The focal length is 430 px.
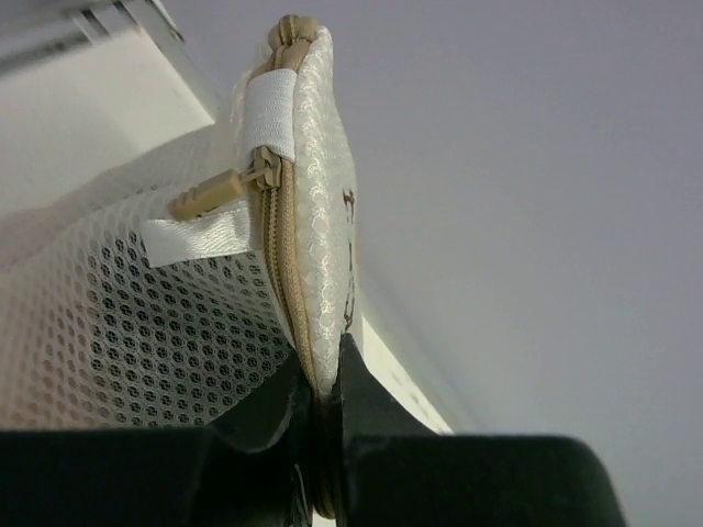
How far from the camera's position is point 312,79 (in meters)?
0.113

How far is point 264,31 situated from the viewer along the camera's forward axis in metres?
0.326

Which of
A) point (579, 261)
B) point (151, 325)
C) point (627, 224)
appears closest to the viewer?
point (151, 325)

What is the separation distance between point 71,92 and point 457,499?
0.319 meters

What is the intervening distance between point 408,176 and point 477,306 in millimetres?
162

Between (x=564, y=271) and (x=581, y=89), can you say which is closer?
(x=581, y=89)

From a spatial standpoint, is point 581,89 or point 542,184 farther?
point 542,184

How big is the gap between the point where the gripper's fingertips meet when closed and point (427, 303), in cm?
32.4

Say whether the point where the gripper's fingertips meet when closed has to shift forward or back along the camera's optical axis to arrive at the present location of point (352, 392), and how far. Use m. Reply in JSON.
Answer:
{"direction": "back", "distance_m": 0.057}

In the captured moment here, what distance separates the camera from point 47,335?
0.150m

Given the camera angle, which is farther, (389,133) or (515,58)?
(389,133)

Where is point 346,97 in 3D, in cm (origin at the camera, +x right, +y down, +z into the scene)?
(-1.0, -13.5, 34.0)

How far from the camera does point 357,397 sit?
88 mm

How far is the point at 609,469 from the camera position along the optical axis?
566 mm

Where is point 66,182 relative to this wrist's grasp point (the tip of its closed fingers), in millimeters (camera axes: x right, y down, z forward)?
(-161, -73, 98)

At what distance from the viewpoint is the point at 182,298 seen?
0.487ft

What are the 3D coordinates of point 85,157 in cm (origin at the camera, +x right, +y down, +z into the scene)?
(-16.7, -6.7, 25.8)

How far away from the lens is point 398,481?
31mm

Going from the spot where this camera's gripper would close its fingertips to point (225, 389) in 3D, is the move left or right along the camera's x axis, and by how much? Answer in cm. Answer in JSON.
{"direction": "left", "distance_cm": 3.8}

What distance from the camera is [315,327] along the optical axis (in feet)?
0.328

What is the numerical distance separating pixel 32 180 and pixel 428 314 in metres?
0.365

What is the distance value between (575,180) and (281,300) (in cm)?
30.1

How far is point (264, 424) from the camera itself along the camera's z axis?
0.074 m

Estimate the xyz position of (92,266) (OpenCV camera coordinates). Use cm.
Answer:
(-9.4, 0.0, 15.0)

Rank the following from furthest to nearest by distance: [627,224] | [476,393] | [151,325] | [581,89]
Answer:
1. [476,393]
2. [627,224]
3. [581,89]
4. [151,325]

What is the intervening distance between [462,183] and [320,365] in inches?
11.41

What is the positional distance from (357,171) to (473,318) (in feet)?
0.661
